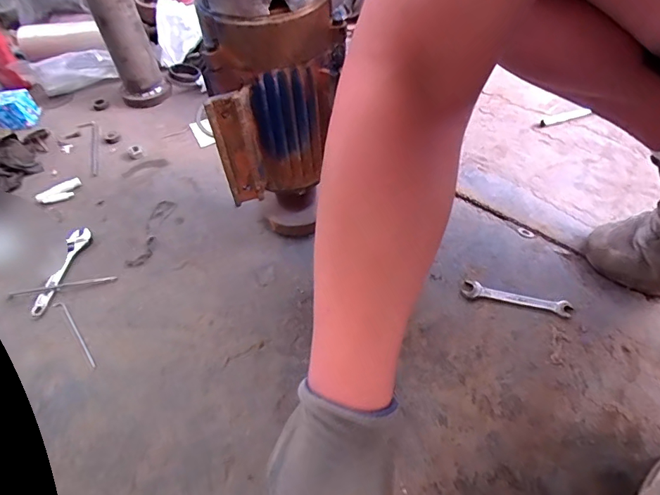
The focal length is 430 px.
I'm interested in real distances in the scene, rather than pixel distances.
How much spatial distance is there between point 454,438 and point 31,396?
493mm

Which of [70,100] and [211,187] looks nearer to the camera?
[211,187]

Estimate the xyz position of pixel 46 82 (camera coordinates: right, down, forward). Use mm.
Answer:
(-618, -359, 931)

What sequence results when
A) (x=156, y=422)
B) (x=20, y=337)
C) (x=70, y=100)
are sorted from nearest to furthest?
(x=156, y=422)
(x=20, y=337)
(x=70, y=100)

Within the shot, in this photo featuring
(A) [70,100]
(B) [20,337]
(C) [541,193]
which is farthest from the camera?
(A) [70,100]

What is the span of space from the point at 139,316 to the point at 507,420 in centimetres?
47.0

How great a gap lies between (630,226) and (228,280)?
545 millimetres

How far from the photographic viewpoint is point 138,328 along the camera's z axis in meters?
0.56

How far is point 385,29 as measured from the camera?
0.765 feet

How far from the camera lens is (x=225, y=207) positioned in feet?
2.25

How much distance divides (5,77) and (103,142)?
1.316 feet

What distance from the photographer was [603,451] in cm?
44.3

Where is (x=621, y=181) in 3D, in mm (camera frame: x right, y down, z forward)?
(477, -108, 700)

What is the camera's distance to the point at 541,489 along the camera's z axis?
1.393 feet

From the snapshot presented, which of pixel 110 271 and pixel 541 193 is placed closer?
pixel 110 271

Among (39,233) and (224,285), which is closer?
(224,285)

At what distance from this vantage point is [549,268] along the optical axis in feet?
1.93

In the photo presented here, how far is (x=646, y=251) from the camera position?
1.734 feet

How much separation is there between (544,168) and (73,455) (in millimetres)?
771

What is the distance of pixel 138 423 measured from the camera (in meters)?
0.48

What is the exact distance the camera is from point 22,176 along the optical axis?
752 mm

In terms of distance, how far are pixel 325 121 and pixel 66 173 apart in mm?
541

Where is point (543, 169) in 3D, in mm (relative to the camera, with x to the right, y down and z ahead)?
(356, -131, 713)
